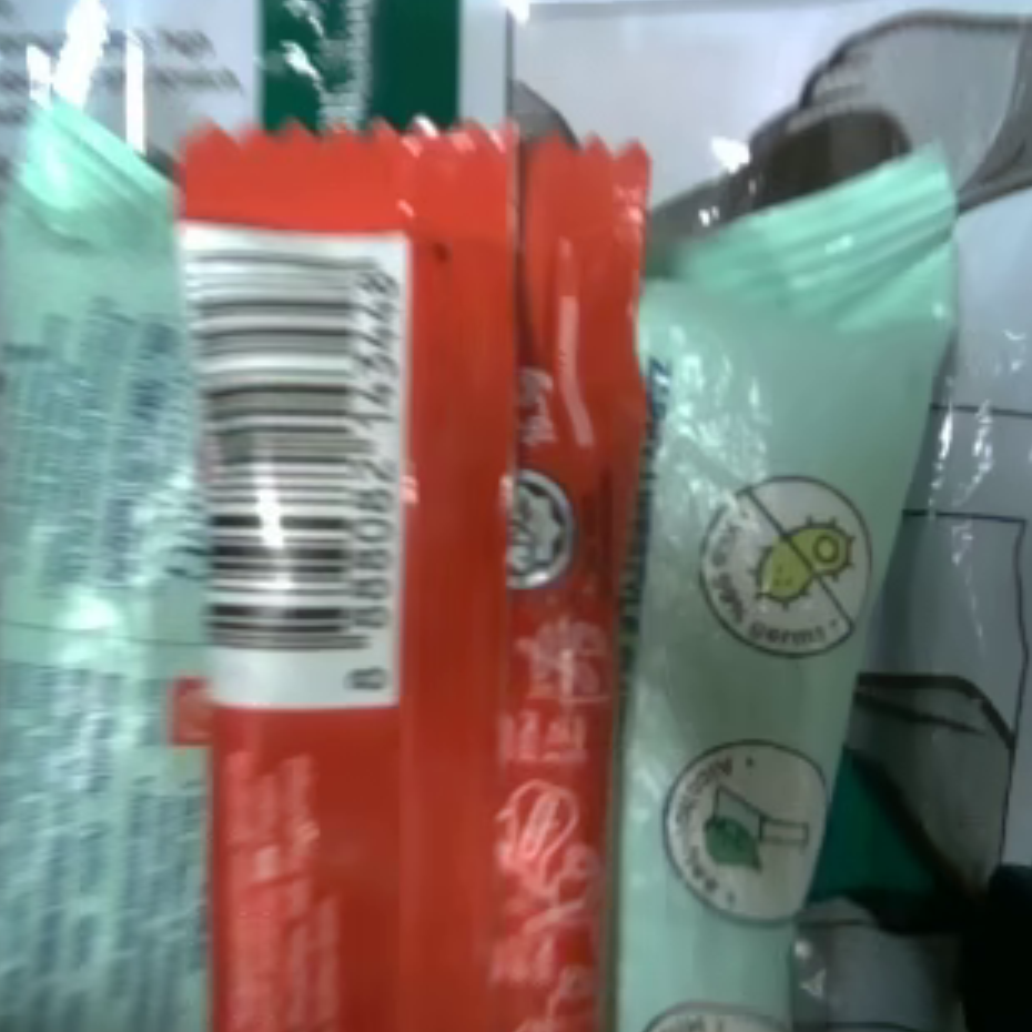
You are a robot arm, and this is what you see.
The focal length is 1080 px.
Looking from the camera, where would a wedge on the packet seen at (x=793, y=327) stop it from drifting sideways into the barcode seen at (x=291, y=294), right or left?
left
Would a rightward swipe starting at the orange-red pouch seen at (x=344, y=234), as seen by the camera, head toward the packet seen at (x=793, y=327)?
yes
